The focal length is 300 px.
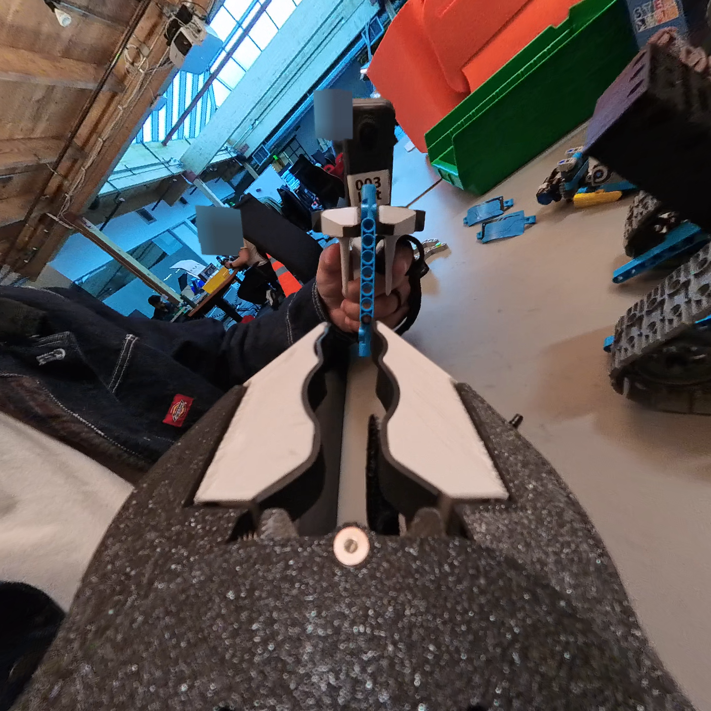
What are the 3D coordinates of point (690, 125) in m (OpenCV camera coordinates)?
(0.123, -0.085, 0.110)

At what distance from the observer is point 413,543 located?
0.052 meters

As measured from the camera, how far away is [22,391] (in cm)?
28.4

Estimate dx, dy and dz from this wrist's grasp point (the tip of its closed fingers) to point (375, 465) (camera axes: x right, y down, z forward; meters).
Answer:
(0.018, 0.109, 0.104)

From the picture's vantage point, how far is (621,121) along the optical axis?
11.7 centimetres

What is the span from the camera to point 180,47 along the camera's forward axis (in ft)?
11.037

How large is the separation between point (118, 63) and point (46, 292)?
571.9 cm

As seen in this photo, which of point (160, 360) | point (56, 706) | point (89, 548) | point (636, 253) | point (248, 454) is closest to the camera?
point (56, 706)

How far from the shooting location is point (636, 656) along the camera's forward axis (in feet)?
0.141

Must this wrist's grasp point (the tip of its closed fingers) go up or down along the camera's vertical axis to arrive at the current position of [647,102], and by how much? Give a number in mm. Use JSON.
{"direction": "up", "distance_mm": 78}

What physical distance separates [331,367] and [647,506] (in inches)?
11.82

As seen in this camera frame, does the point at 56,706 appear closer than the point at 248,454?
Yes

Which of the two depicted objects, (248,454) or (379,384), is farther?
(379,384)

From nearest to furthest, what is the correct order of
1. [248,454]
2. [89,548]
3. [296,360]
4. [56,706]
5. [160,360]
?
[56,706] → [248,454] → [296,360] → [89,548] → [160,360]

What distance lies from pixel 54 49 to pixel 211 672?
18.584 ft

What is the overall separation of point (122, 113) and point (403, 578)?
6.032 meters

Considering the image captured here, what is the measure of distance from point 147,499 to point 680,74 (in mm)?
238

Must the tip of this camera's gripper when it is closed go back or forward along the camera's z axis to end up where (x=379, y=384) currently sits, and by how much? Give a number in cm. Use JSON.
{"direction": "back", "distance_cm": 4.2}

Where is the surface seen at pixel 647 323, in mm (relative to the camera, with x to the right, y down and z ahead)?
(139, -15, 141)

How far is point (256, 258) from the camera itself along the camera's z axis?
3.386m

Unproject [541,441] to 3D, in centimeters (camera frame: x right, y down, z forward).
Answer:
(11.7, 5.4, 18.8)

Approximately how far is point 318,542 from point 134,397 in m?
0.397

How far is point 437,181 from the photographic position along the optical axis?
0.686m

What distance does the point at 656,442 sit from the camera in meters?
0.153

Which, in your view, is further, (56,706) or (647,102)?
(647,102)

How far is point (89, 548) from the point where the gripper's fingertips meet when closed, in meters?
0.324

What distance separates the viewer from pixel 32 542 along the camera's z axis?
0.245 m
